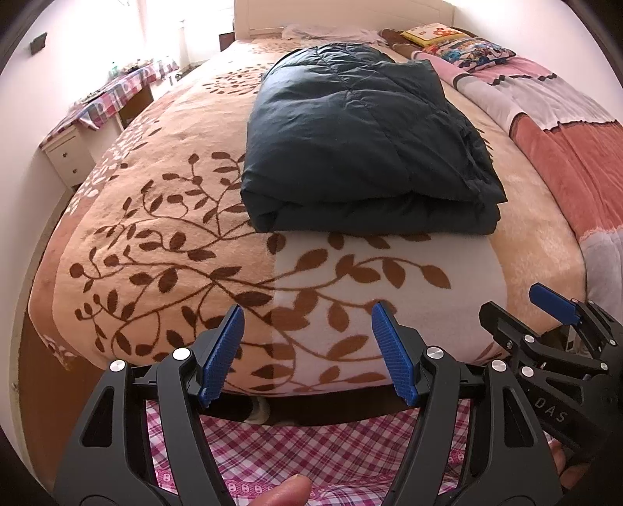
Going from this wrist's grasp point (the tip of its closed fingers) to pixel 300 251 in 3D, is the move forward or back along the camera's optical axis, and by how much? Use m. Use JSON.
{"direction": "forward", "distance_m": 0.087}

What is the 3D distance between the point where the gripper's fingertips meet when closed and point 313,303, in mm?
66

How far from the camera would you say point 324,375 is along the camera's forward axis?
0.191 m

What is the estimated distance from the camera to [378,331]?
10.9 cm

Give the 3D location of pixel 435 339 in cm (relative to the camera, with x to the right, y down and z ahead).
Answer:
(11.8, 8.4, 18.8)

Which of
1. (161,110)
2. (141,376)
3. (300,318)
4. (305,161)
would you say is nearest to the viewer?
(141,376)

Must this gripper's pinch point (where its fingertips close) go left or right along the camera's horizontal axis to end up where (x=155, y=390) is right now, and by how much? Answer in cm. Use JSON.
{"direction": "left", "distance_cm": 5.2}

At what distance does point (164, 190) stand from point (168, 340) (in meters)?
0.197

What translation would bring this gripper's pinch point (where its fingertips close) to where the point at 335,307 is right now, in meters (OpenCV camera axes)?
(0.022, 0.014, 0.064)

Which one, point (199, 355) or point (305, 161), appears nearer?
point (199, 355)

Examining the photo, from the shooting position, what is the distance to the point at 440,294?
0.198 m

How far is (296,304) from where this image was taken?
0.639 feet

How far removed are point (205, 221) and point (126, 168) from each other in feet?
0.845

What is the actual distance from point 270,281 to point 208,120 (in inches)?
14.29

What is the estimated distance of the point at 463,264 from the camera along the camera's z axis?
0.704 ft

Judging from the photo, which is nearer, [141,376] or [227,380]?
[141,376]

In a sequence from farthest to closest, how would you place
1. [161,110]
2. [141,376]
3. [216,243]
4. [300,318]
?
[161,110]
[216,243]
[300,318]
[141,376]

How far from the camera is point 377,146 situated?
163mm

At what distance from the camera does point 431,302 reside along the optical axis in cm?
19.5

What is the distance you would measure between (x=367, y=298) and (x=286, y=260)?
79mm

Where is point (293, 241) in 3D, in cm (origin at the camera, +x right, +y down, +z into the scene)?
(-1.5, -0.7, 22.4)

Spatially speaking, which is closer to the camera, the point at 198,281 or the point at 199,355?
the point at 199,355

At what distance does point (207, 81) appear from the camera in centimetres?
55.8

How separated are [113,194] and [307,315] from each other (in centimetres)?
35.2

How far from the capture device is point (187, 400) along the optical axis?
2.09 inches

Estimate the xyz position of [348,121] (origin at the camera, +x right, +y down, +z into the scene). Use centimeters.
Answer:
(3.1, -10.1, 16.8)
